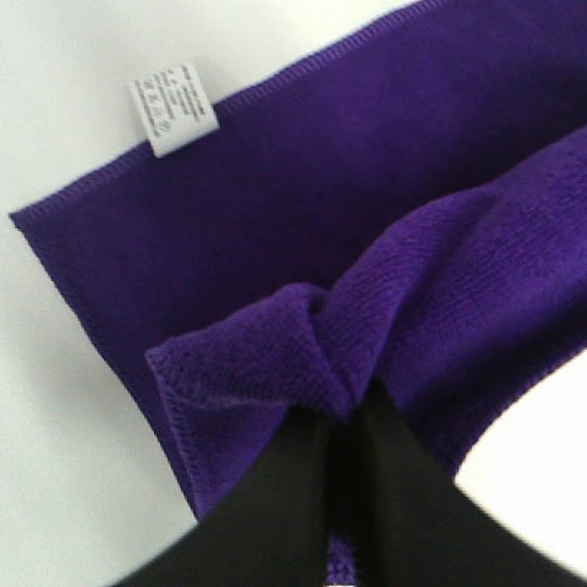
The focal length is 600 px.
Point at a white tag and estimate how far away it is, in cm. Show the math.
Pixel: (174, 111)
Opposite edges: (157, 73), (189, 143)
Size in pixels = √((189 - 157)² + (143 - 73)²) = 77 px
Real size ≈ 2.9 cm
Distance from the camera = focal length × real size / size in pixels = 600 × 2.9 / 77 = 22.6 cm
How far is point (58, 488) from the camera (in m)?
0.213
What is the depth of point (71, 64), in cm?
22.6
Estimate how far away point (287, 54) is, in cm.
24.2
